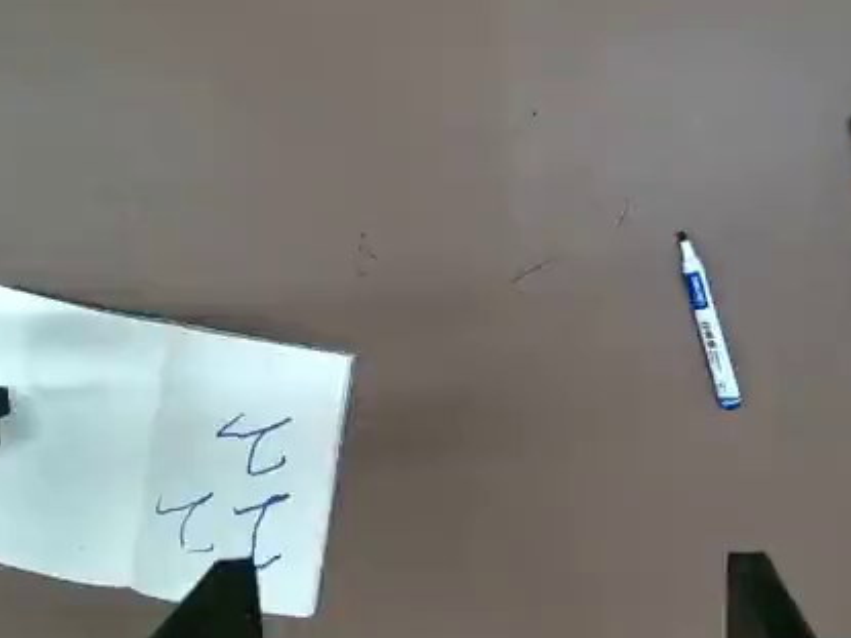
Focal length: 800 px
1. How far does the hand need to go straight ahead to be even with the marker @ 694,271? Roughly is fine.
43 centimetres
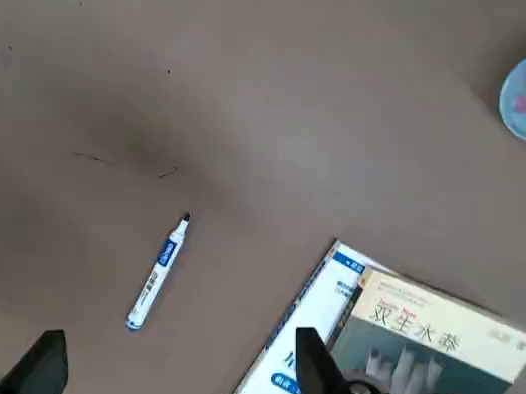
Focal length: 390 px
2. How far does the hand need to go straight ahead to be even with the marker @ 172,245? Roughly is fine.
23 centimetres
